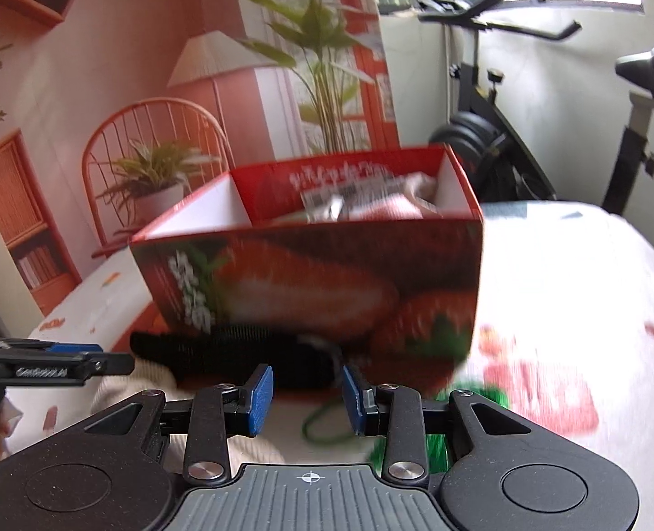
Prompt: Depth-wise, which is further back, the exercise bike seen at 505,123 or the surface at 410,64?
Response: the surface at 410,64

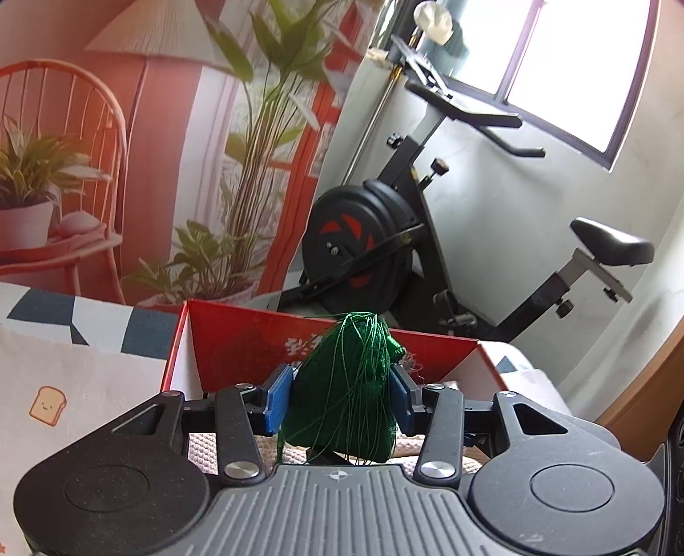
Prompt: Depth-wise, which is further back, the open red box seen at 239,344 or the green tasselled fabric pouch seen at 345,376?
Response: the open red box

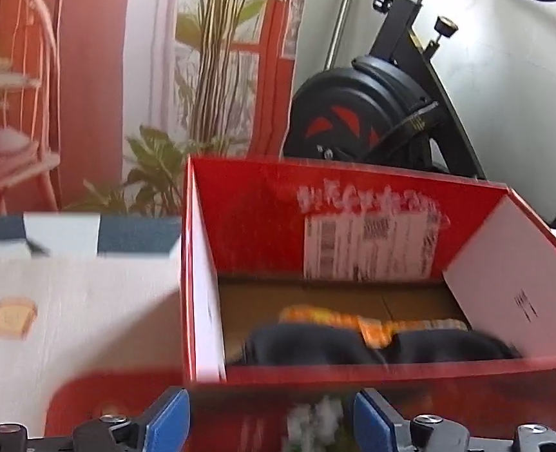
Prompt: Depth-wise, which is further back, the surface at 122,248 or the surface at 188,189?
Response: the surface at 122,248

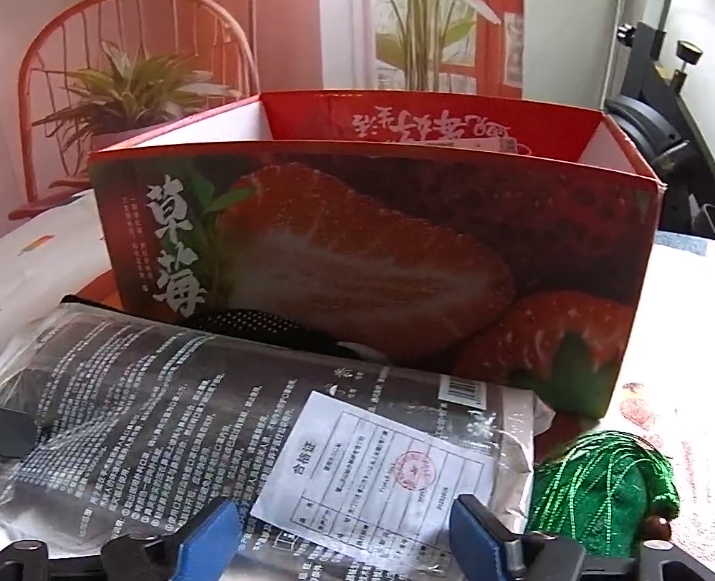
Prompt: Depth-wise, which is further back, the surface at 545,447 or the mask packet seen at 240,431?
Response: the surface at 545,447

